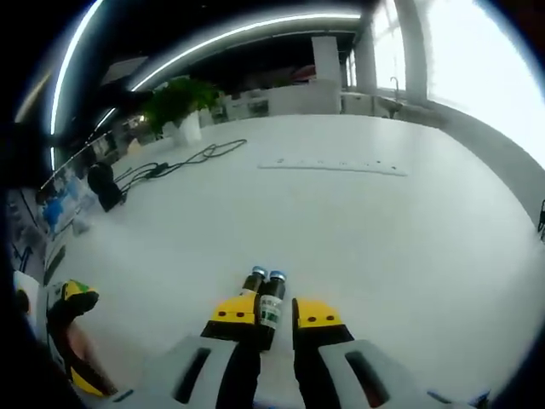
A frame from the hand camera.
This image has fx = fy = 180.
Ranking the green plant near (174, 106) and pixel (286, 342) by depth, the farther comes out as the green plant near (174, 106).
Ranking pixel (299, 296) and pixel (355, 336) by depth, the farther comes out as pixel (299, 296).
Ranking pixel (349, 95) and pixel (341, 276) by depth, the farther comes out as pixel (349, 95).
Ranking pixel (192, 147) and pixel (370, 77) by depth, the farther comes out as pixel (370, 77).
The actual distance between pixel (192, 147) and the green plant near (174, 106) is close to 18 centimeters.
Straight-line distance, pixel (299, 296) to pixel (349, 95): 270 centimeters.
